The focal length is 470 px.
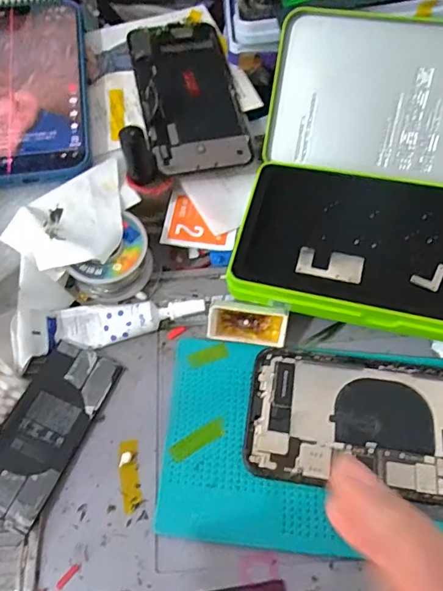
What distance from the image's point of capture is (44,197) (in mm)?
308

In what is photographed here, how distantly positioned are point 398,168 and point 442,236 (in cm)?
6.0

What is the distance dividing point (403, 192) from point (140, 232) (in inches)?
7.02

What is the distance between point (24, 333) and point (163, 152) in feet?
0.503

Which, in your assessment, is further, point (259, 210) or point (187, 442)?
point (259, 210)

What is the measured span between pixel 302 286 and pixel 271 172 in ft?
0.294

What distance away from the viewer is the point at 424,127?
0.315 meters

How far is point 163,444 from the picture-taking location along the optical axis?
0.266 metres

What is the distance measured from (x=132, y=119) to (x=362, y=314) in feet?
0.703

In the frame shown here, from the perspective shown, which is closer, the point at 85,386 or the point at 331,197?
the point at 85,386

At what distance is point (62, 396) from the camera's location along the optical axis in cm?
27.9

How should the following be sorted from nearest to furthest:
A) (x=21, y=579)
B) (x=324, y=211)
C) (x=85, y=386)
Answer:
(x=21, y=579), (x=85, y=386), (x=324, y=211)

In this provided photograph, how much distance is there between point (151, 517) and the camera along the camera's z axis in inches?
9.89

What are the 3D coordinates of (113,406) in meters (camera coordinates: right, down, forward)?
(-0.065, 0.067, 0.283)

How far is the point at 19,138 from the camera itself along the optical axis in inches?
12.69

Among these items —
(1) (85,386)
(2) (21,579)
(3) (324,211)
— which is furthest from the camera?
(3) (324,211)

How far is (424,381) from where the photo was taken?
273 mm

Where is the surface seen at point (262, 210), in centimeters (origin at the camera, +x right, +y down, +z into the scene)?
(2.7, -5.6, 31.1)

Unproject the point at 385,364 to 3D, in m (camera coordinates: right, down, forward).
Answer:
(0.097, 0.041, 0.277)

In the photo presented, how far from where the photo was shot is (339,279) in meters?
0.288

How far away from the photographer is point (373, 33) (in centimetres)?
30.8

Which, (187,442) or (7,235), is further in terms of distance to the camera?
(7,235)

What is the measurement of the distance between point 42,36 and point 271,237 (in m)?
0.241
